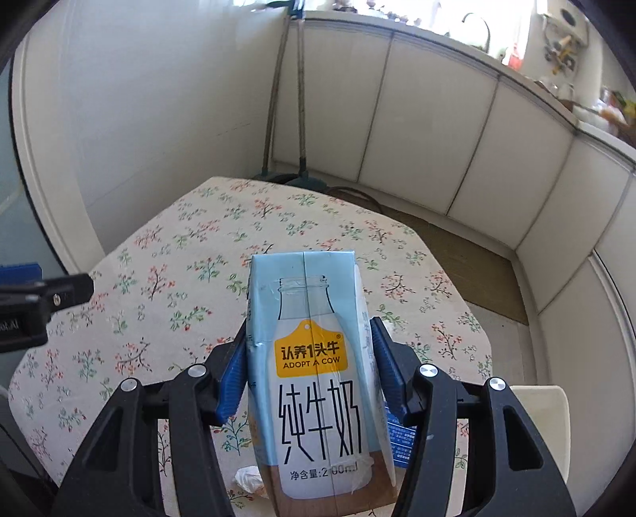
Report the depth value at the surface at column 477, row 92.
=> 21.3 in.
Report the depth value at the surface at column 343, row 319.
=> 3.8 in.
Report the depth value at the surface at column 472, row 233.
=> 35.8 in.
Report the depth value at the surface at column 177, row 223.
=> 14.7 in.
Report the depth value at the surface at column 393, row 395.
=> 2.9 in.
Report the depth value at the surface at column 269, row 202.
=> 16.6 in.
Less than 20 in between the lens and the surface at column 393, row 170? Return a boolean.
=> False
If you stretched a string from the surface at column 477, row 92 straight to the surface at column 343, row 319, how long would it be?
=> 36.8 in.
